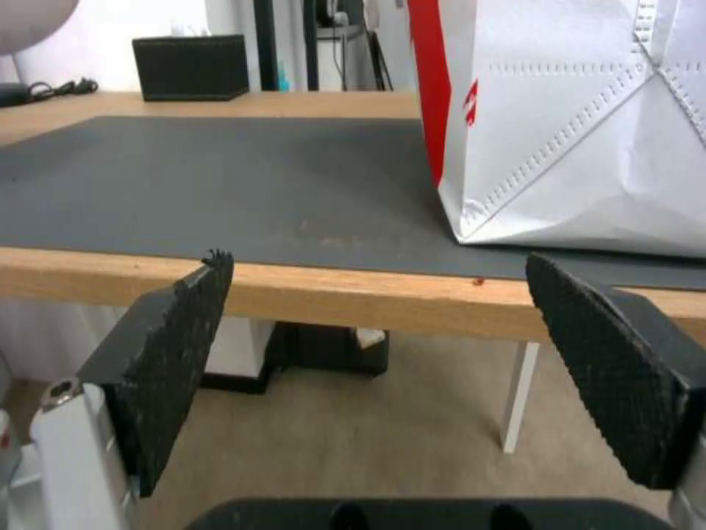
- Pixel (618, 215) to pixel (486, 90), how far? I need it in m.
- 0.114 m or so.
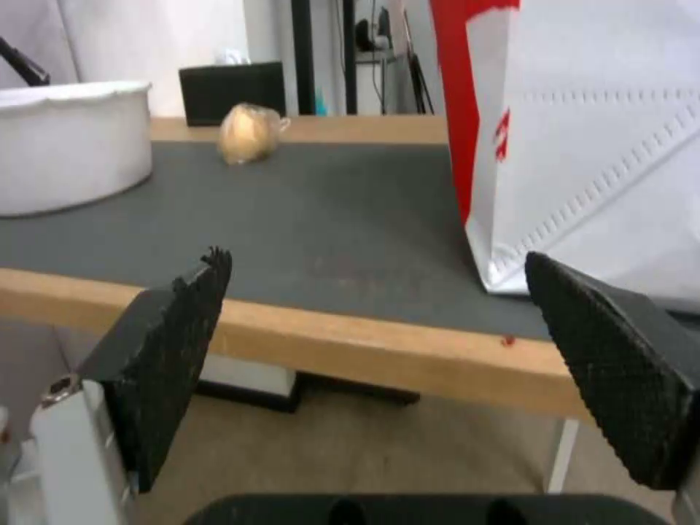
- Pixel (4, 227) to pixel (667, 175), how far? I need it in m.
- 0.630 m or so.
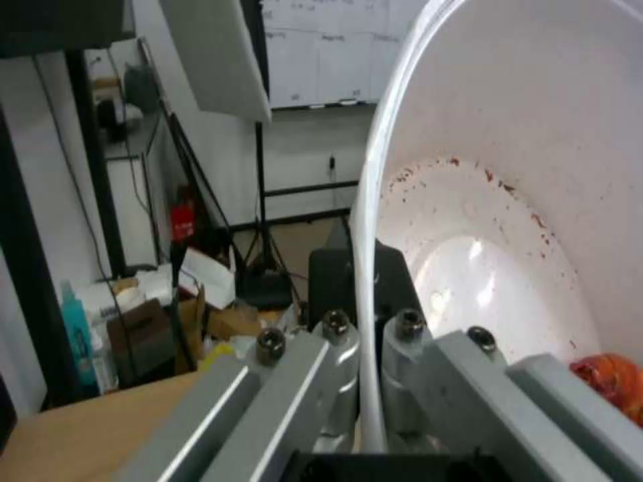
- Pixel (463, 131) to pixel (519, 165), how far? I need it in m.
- 0.045 m or so.
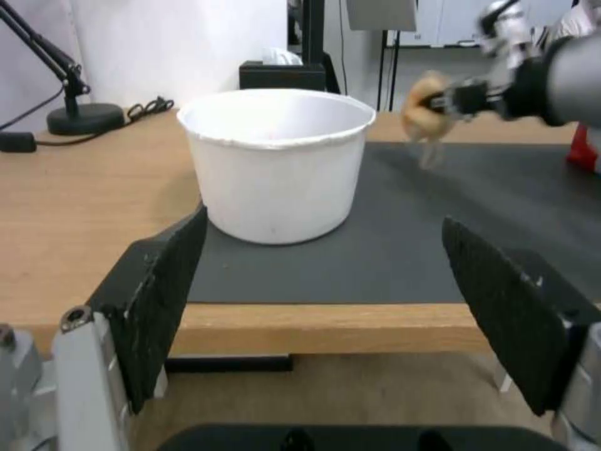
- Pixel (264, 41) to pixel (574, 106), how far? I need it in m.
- 0.668 m or so.
